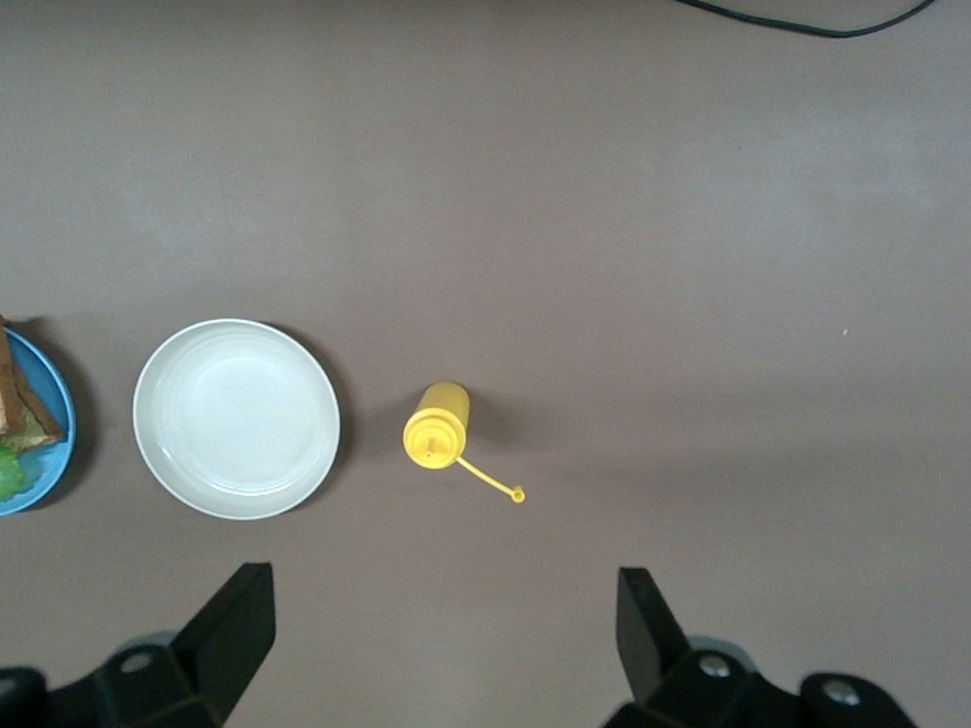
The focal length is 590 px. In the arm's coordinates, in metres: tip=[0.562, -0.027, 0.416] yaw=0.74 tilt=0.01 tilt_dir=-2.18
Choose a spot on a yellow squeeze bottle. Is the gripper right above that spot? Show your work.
Yellow squeeze bottle: at (436, 428)
Spot straight below the gripper: (477, 377)
Offset right in the image: about -0.028 m
Offset up in the image: about -0.018 m
Image right, in the arm's axes = (cos(yaw), sin(yaw)) = (cos(0.74), sin(0.74)) = (0.738, 0.674)
Image up, in the arm's axes = (-sin(yaw), cos(yaw)) = (-0.674, 0.738)
Move = offset right * image right + offset up * image up = -0.028 * (0.738, 0.674) + (-0.018) * (-0.674, 0.738) = (-0.009, -0.032) m
Goal = tip + move = (0.562, -0.027) + (-0.009, -0.032) = (0.553, -0.059) m
Length of the move = sqrt((-0.009)^2 + (-0.032)^2) = 0.033 m
Lined up (within 0.02 m)? 0.033 >= 0.02, so no
